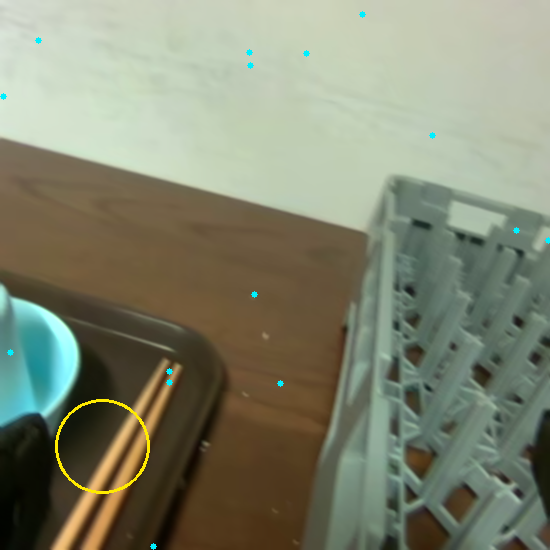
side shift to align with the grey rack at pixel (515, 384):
right by 0.170 m
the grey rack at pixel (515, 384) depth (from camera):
0.361 m
